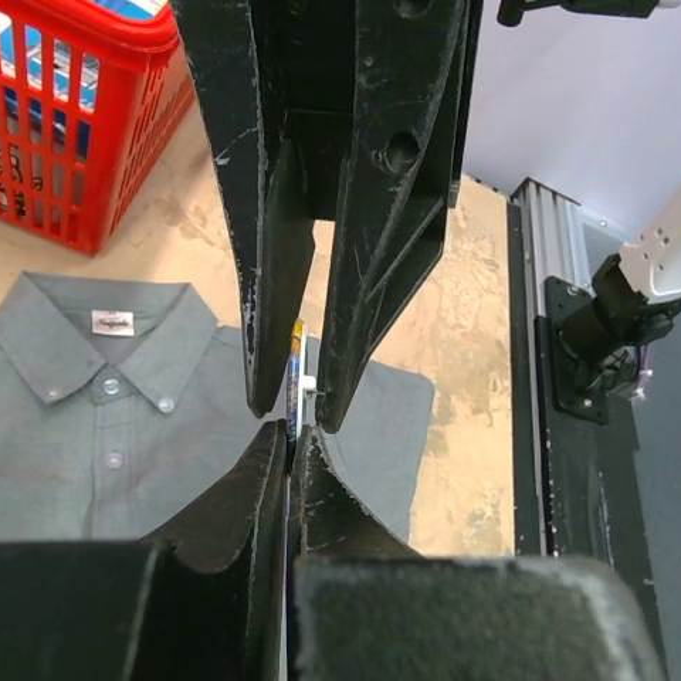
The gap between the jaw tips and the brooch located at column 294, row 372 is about 2 centimeters.
